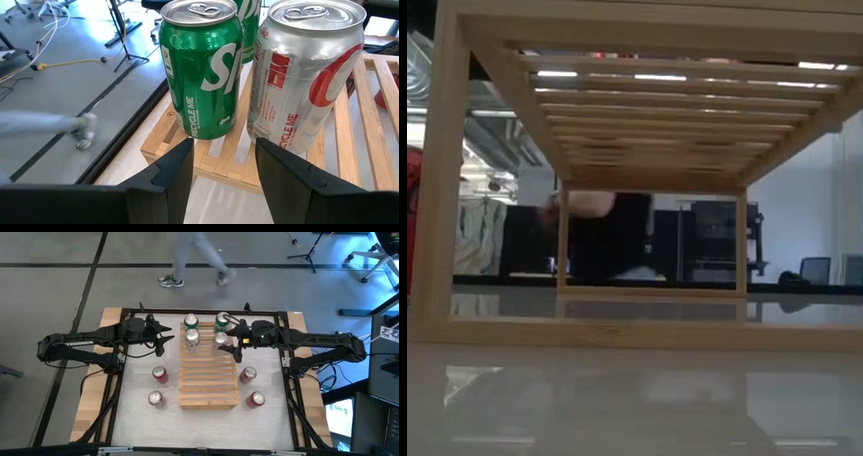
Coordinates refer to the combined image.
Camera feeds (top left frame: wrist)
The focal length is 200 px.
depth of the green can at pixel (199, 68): 14.3 cm
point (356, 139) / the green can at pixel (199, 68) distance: 19.5 cm
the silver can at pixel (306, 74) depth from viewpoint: 12.0 cm
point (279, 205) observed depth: 7.7 cm
